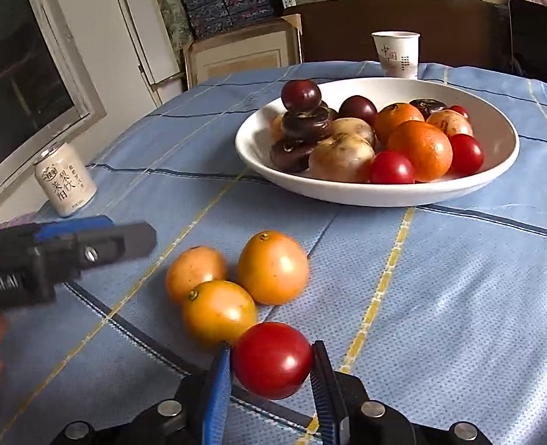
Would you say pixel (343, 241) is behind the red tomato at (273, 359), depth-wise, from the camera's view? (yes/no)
yes
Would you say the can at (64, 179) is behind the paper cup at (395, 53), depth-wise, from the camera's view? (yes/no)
no
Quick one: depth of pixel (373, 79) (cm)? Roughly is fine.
35
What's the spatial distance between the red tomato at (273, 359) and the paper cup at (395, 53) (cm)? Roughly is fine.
45
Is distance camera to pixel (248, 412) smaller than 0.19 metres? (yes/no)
yes
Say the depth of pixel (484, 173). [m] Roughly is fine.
0.16
